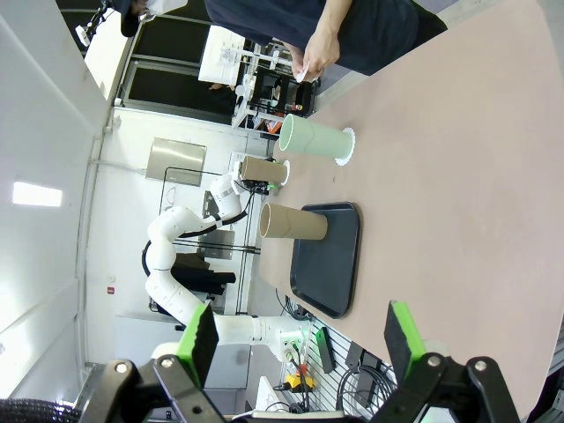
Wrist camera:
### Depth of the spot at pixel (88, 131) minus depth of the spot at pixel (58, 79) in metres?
Roughly 1.2 metres.

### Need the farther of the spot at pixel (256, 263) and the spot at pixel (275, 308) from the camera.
The spot at pixel (256, 263).

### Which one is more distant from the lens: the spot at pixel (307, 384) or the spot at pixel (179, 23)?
The spot at pixel (179, 23).

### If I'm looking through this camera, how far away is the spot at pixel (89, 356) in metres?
Roughly 4.0 metres.

